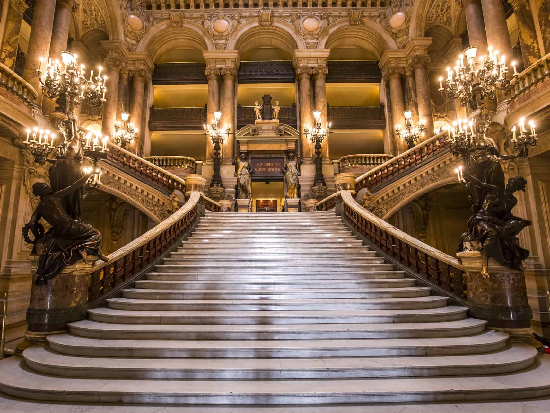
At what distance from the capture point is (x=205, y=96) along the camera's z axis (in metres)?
21.4

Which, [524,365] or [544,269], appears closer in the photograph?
[524,365]

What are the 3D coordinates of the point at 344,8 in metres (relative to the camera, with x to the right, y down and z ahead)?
(4.04, -11.44, 18.14)

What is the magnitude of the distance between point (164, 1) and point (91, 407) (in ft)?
68.0

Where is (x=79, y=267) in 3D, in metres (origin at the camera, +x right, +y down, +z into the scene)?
(-3.00, 0.94, 4.69)

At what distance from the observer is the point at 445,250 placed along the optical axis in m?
14.0

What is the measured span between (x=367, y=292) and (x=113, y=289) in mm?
4427

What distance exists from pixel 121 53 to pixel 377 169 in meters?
14.9

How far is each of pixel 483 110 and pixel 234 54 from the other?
15199mm

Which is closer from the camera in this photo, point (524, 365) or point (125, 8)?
point (524, 365)

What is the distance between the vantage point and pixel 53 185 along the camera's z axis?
464cm

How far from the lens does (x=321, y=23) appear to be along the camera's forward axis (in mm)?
18011

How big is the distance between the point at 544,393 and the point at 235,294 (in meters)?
3.98

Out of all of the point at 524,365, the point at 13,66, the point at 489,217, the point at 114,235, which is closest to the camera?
the point at 524,365

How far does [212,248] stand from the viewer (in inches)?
294

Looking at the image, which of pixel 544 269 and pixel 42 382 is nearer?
pixel 42 382

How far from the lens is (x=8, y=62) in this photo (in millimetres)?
9415

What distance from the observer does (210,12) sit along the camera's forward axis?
18.0 metres

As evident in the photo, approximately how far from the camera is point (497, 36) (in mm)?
9800

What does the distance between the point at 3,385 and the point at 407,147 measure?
17.0 m

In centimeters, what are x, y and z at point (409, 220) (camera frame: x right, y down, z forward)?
(630, 67, 1479)

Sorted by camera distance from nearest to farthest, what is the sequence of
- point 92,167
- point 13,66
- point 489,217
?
point 489,217, point 92,167, point 13,66

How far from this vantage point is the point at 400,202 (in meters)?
11.0
